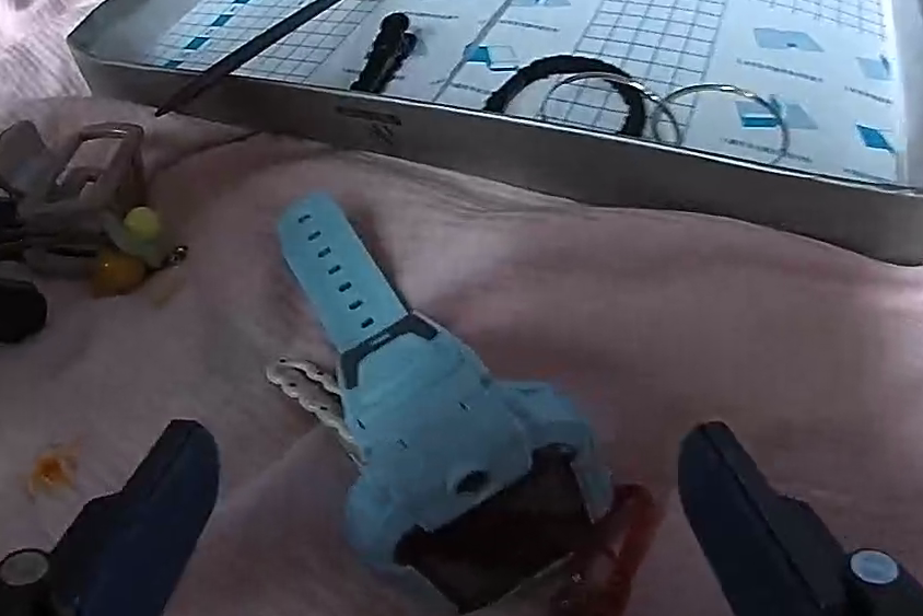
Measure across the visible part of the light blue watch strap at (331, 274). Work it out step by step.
Real size ≈ 1.9 cm
Edge pixels: (305, 292), (367, 251)
Size in pixels = √((367 - 305)² + (292 - 251)²) = 74 px
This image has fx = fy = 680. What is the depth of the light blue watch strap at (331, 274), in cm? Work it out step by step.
Distance from the camera = focal length × real size / size in pixels = 680 × 1.9 / 74 = 17.5 cm
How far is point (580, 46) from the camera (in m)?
0.240
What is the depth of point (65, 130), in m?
0.244
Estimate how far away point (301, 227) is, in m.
0.179
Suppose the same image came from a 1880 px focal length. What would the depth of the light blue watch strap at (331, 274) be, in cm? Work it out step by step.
Distance from the camera = focal length × real size / size in pixels = 1880 × 1.9 / 74 = 48.3 cm
